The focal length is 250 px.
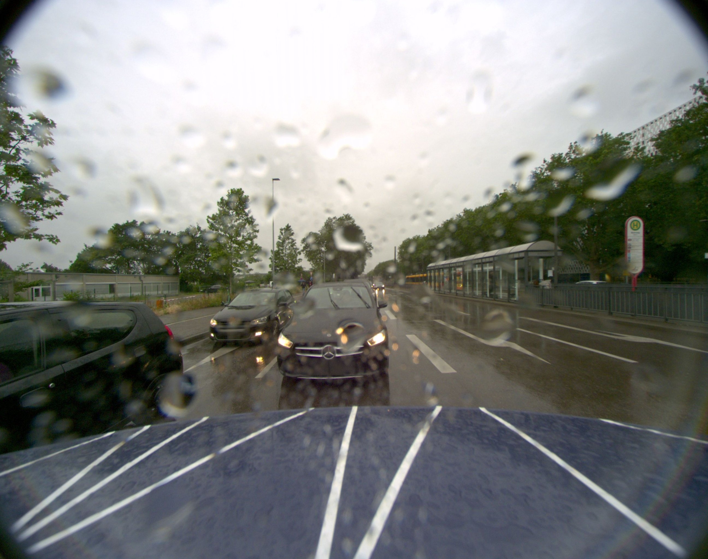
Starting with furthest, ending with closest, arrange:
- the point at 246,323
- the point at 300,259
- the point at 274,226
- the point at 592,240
the point at 592,240 → the point at 300,259 → the point at 274,226 → the point at 246,323

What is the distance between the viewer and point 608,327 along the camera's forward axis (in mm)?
7475

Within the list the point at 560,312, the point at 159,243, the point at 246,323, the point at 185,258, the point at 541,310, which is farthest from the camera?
the point at 159,243

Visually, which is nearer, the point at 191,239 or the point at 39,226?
the point at 39,226

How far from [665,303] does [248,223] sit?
70.9ft

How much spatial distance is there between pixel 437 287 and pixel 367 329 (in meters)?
22.9

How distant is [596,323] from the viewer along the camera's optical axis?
789 centimetres

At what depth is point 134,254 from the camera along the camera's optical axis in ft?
181

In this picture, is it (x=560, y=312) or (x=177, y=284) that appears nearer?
(x=560, y=312)

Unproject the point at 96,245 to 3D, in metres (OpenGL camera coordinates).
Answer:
(-59.08, 8.41, -56.64)

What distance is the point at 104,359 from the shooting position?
264 centimetres

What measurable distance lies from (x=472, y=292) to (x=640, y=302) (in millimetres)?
10326

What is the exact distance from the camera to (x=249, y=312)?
6.88 metres

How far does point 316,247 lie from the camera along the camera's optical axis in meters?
61.1

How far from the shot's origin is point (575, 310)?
942 centimetres

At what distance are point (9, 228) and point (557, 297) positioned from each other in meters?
18.0

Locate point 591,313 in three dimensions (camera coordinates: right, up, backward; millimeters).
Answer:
(8322, -1106, -8773)

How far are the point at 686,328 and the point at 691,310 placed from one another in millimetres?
516

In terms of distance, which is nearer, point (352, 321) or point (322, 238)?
point (352, 321)

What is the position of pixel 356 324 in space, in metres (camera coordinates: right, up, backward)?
(0.03, -0.69, -4.04)

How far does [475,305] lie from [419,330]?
8.02 meters

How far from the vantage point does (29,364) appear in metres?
1.83

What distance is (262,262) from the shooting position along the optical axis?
20.4 m
